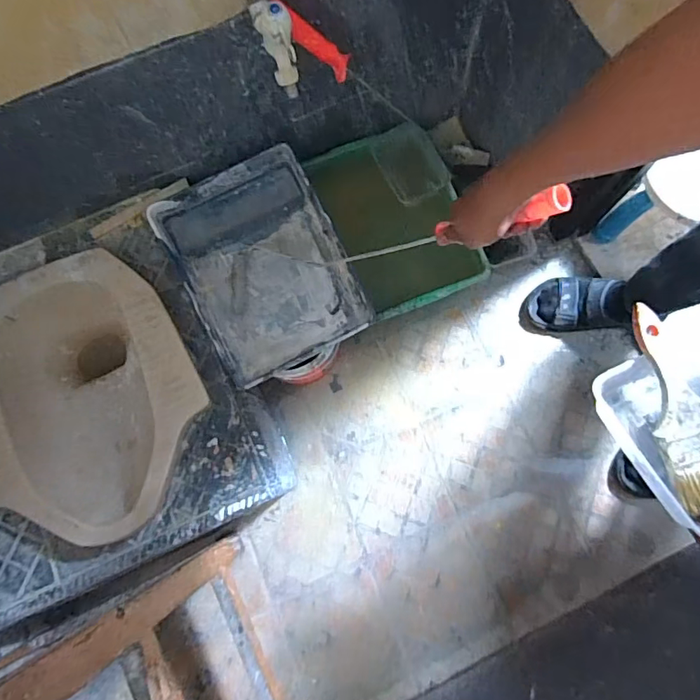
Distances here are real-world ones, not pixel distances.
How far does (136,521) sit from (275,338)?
360 mm

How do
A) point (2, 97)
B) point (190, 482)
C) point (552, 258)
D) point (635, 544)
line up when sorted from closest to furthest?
point (2, 97) → point (190, 482) → point (635, 544) → point (552, 258)

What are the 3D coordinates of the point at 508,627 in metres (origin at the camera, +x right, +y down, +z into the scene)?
(0.294, 0.511, 0.942)

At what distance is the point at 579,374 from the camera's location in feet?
3.396

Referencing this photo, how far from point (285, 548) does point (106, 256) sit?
64.5 centimetres

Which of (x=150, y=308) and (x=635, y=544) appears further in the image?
(x=635, y=544)

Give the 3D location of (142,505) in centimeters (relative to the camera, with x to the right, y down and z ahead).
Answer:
(-32.3, 24.1, 79.7)

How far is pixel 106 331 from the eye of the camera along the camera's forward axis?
1018mm

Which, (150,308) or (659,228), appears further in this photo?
(659,228)

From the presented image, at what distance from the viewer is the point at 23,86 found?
0.649m

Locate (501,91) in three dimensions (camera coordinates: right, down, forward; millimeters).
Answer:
(297, -505, 934)

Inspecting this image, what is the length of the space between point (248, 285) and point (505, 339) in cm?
55.6

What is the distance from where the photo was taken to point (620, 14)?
1.953 feet

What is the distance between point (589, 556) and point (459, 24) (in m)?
1.038

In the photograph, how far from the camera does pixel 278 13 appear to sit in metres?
0.575

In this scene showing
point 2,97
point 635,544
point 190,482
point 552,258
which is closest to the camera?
point 2,97

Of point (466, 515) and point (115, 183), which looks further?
point (466, 515)

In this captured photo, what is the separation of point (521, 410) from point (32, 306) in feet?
3.112

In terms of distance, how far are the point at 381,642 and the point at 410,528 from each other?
0.677ft

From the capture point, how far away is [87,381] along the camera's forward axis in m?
0.969

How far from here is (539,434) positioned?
101.6 cm

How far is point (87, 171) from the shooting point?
0.834m

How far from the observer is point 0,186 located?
0.790 metres
